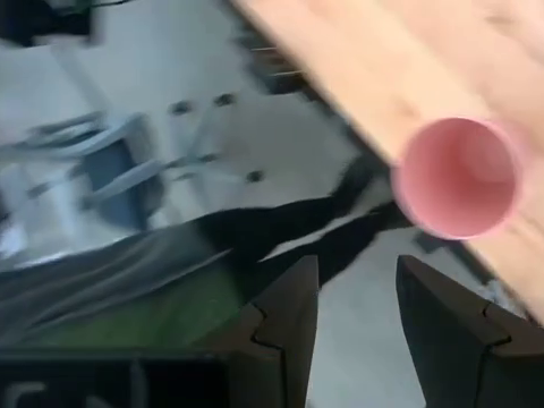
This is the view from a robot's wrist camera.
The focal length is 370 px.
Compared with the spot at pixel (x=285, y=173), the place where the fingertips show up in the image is lower.
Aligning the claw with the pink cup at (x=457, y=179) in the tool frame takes 9.5 centimeters to the right and 2.9 centimeters down.
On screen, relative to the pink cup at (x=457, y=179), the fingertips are lower.
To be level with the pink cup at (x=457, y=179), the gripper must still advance 19.5 centimeters.
